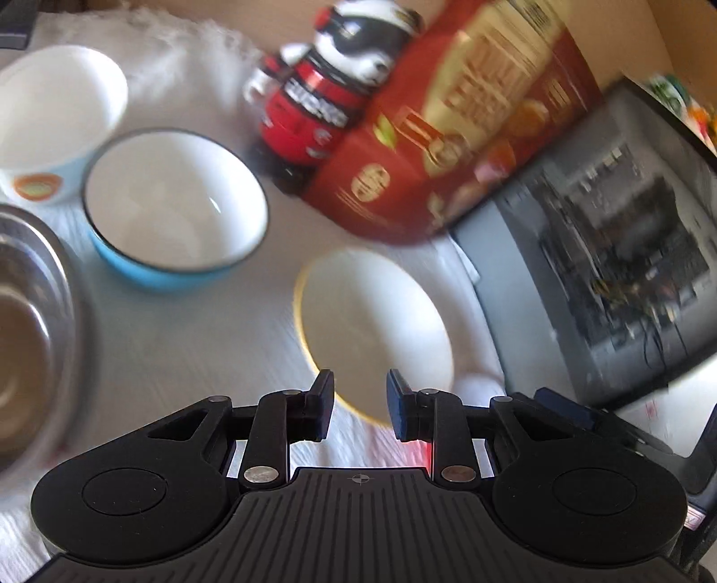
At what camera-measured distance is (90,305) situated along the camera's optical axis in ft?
0.606

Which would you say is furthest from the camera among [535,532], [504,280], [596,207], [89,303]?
[504,280]

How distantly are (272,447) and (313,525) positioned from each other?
0.088 feet

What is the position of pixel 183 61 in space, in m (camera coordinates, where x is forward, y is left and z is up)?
(0.268, 0.195, 0.260)

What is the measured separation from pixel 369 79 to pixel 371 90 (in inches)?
0.73

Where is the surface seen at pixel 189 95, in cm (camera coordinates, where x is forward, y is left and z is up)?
(28.5, 18.6, 21.9)

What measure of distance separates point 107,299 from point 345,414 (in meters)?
0.215

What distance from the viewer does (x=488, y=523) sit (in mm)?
45

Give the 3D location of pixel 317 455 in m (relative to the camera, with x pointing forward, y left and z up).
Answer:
(0.240, 0.033, -0.124)

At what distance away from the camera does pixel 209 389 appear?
218mm

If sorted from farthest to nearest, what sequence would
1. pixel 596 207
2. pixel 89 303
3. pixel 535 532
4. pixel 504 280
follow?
pixel 504 280, pixel 596 207, pixel 89 303, pixel 535 532

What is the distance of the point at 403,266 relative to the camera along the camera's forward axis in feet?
1.437

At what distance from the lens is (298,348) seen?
0.282 meters

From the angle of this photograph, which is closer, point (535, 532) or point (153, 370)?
point (535, 532)

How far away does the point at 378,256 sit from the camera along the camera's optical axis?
0.300 m

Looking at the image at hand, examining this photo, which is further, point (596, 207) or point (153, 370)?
point (596, 207)

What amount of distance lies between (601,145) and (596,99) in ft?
0.218

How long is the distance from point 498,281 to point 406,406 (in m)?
0.373

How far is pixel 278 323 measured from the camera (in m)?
0.281

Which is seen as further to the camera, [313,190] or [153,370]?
[313,190]

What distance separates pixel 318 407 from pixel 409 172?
0.938 ft

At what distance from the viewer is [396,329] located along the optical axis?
0.311 m

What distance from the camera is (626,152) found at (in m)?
0.294
